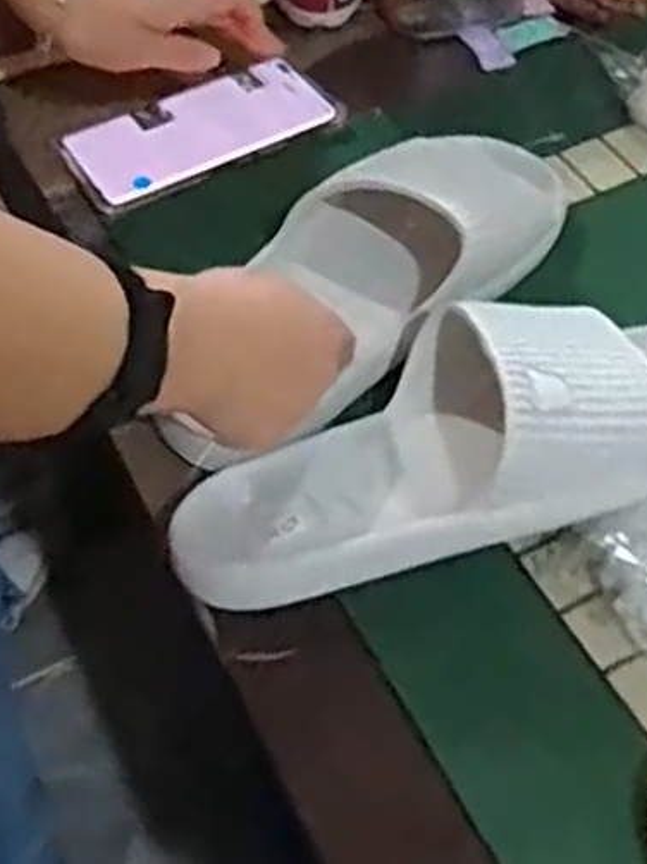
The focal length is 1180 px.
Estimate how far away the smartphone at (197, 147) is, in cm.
73.2
